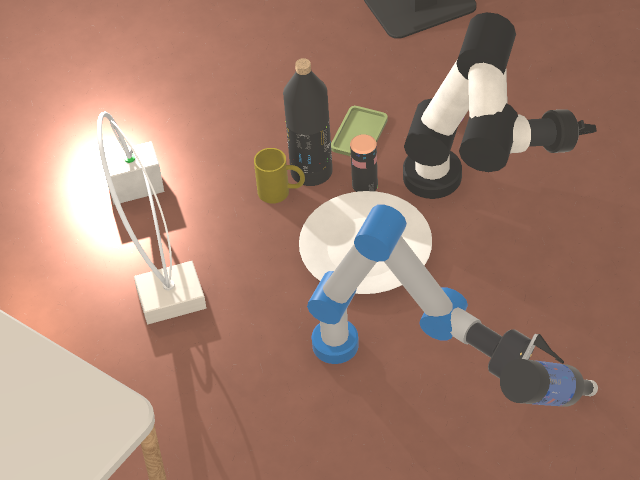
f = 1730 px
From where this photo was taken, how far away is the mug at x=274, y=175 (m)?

3.48 metres

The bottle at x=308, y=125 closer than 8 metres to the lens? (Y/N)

Y

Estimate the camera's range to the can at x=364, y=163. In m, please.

3.47 metres

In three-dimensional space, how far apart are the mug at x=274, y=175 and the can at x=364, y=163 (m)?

0.18 metres

